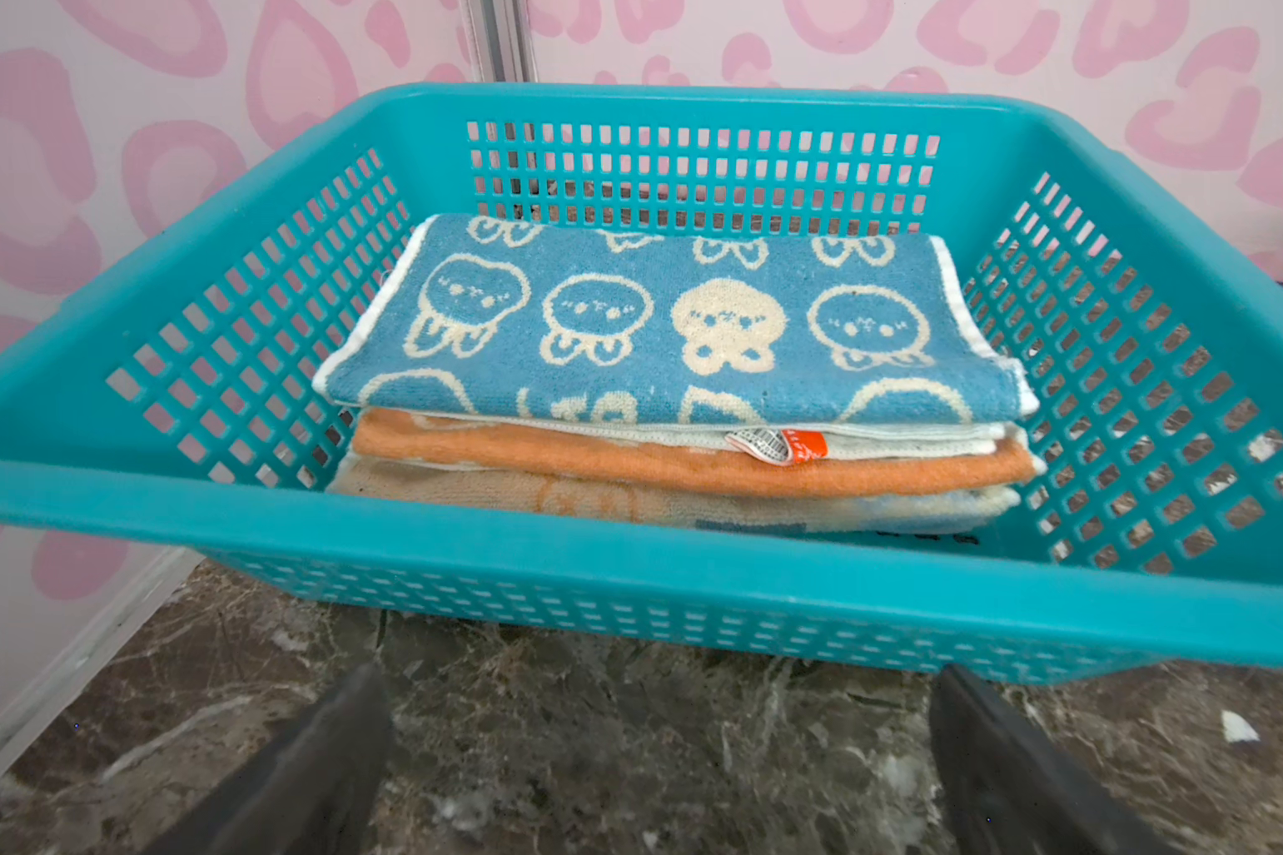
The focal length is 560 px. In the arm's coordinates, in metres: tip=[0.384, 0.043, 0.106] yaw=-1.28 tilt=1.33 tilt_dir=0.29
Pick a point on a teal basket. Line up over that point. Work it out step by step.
Teal basket: pixel (739, 560)
Going straight down, the gripper lands at: (649, 853)
Offset right in the picture ~ 0.019 m
Offset up in the picture ~ 0.026 m
Picture right, in the arm's axes = (cos(yaw), sin(yaw)) = (cos(-1.28), sin(-1.28)) = (0.287, -0.958)
Picture up, in the arm's axes = (-sin(yaw), cos(yaw)) = (0.958, 0.287)
Move = offset right * picture right + offset up * picture up = 0.019 * (0.287, -0.958) + 0.026 * (0.958, 0.287) = (0.030, -0.011) m
Target = tip + move = (0.384, 0.043) + (0.030, -0.011) = (0.414, 0.032) m
Length of the move = sqrt(0.030**2 + (-0.011)**2) = 0.032 m
Lined up before moving (within 0.02 m)? 0.032 >= 0.02, so no
